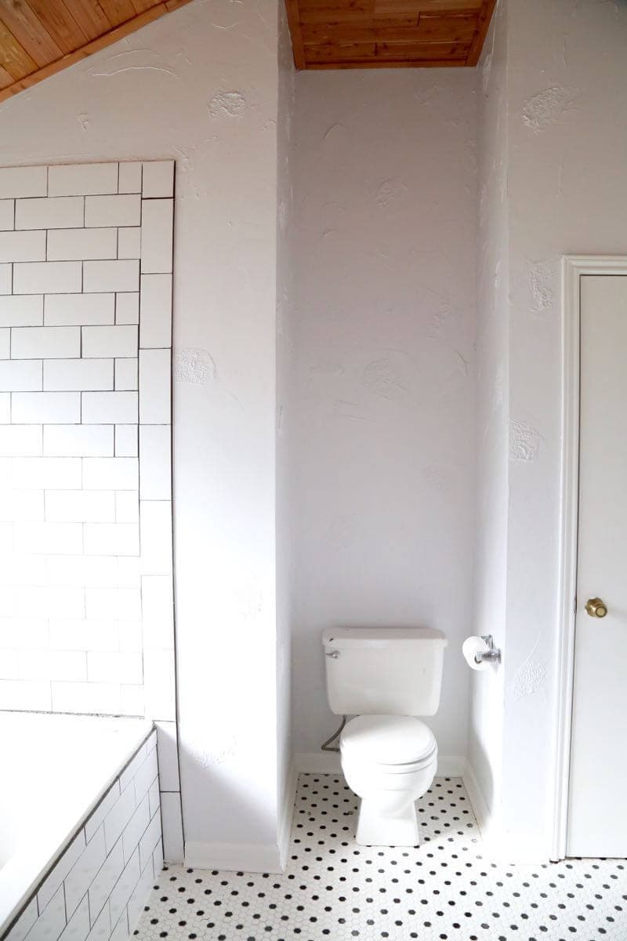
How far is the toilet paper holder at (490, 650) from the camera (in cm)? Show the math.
Edges: (488, 635), (488, 663)
Actual size ≈ 9.3 cm
Apparent size = 663 − 635 = 28 px
Focal length ≈ 630 px
Distance from the camera = focal length × actual size ÷ apparent size = 630 × 9.3 ÷ 28 = 209.2 cm
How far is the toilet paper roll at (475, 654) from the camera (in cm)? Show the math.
Edges: (475, 635), (475, 670)
Actual size ≈ 11.8 cm
Apparent size = 670 − 635 = 35 px
Distance from the camera = focal length × actual size ÷ apparent size = 630 × 11.8 ÷ 35 = 212.4 cm
